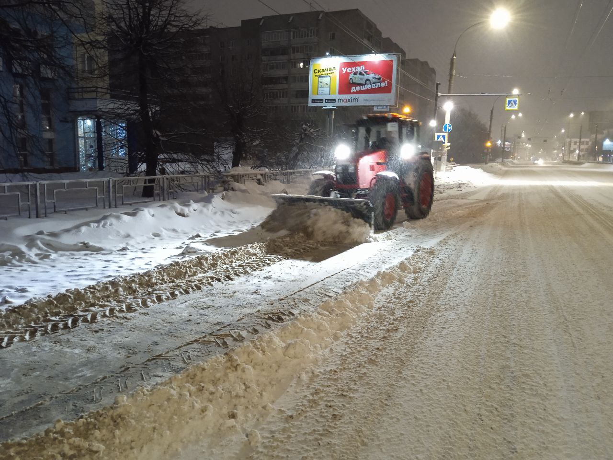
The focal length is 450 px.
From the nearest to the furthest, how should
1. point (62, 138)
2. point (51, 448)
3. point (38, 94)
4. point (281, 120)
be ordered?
point (51, 448)
point (38, 94)
point (62, 138)
point (281, 120)

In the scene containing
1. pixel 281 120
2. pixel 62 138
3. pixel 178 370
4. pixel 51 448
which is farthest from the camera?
pixel 281 120

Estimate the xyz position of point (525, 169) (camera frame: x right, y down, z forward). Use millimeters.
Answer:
(22747, -6254, 46938)

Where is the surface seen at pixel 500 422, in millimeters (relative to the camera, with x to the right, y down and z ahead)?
(1303, 1294, 3035)

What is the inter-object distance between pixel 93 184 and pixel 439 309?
1016cm

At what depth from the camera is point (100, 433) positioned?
2.82 meters

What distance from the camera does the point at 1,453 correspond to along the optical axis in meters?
2.69

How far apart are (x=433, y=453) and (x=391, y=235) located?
285 inches

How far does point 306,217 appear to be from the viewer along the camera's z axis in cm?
933

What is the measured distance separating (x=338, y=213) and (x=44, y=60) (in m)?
6.62

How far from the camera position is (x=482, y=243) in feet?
29.5

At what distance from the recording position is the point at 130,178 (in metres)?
12.3

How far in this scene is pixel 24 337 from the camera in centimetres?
451

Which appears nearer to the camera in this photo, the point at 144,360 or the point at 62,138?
the point at 144,360

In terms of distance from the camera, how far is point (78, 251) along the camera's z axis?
8.07 metres

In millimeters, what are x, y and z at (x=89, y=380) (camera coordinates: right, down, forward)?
(-1759, 1220, 3654)

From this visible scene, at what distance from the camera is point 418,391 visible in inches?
135

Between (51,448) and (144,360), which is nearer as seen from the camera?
(51,448)

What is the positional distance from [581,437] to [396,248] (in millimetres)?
5625

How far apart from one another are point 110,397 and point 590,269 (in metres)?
6.88

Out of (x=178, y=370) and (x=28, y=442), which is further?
(x=178, y=370)

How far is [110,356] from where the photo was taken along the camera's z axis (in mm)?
4082

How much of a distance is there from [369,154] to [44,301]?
7.47m
